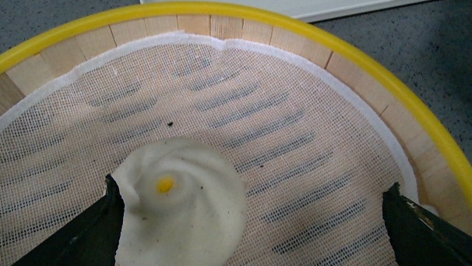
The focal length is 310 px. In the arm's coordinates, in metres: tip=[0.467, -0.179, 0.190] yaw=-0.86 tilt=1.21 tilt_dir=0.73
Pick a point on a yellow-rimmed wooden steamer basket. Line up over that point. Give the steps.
Yellow-rimmed wooden steamer basket: at (7, 79)
Spot straight below the gripper: (247, 225)
Error right in the image ≈ -0.106 m
Error up in the image ≈ 0.058 m
Image right, in the arm's axes = (cos(yaw), sin(yaw)) = (cos(-0.86), sin(-0.86)) = (0.652, -0.758)
Image up, in the arm's axes = (-sin(yaw), cos(yaw)) = (0.758, 0.652)
Move = error right × image right + error up × image up = -0.106 × (0.652, -0.758) + 0.058 × (0.758, 0.652) = (-0.025, 0.118) m
New position = tip + move = (0.467, -0.179) + (-0.025, 0.118) = (0.442, -0.061) m
Length of the move = √((-0.025)² + 0.118²) = 0.121 m
Already lined up (within 0.02 m)? 0.121 ≥ 0.02, so no
